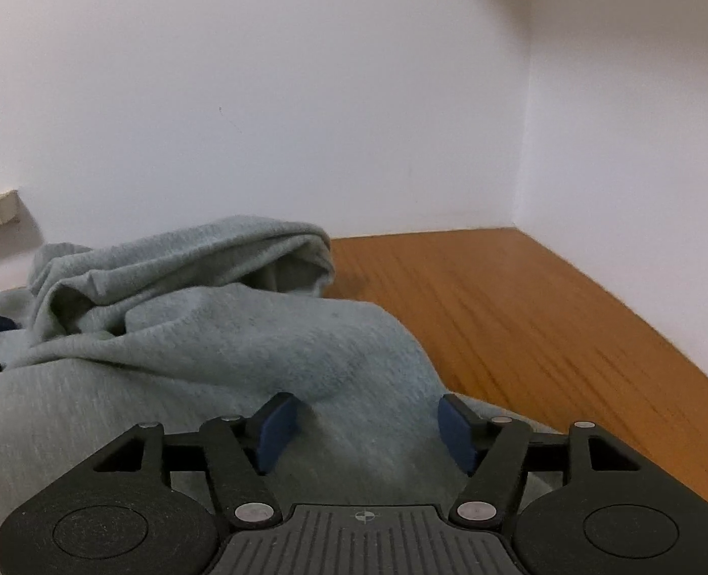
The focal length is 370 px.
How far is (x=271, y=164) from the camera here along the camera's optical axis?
1.058ft

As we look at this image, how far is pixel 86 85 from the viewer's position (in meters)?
0.236

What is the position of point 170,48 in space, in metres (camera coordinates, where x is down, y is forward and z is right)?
(-0.208, 0.247, -0.157)

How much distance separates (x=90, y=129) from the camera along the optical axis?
0.258 m

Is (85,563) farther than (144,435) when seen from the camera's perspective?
No

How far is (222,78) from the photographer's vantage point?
0.274 metres

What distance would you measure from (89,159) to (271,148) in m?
0.175

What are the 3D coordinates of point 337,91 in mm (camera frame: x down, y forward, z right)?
(-175, 303, -15)

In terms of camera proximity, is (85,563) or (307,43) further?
(307,43)

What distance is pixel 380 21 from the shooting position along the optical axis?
0.906 ft

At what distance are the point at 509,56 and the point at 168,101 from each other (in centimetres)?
32.4

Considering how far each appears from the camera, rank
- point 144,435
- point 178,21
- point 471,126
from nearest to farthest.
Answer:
point 144,435, point 178,21, point 471,126

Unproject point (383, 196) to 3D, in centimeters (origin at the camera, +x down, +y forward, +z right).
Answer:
(-8.9, 36.2, 2.8)

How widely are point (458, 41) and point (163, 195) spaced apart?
312 mm

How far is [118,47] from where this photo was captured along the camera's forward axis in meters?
0.229

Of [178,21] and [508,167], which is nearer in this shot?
[178,21]

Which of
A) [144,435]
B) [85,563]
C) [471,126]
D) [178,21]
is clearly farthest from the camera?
[471,126]

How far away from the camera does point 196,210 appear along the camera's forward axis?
0.325 metres

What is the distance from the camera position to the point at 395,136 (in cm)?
33.3

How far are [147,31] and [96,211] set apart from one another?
174mm

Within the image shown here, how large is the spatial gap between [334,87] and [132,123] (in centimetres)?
18.3

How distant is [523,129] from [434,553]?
15.78 inches

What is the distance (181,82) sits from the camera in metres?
0.265
